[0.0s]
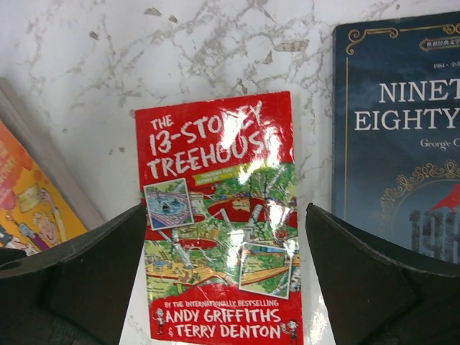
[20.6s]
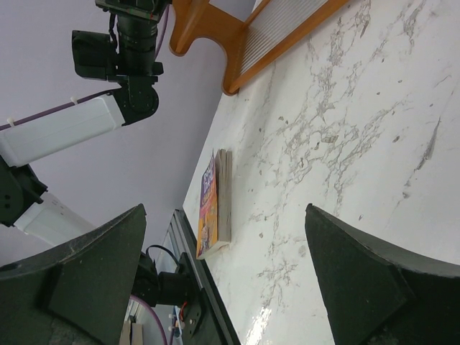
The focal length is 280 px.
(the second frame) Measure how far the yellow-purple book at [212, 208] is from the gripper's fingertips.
39.1cm.
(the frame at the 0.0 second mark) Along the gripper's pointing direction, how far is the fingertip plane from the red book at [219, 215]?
3.7cm.
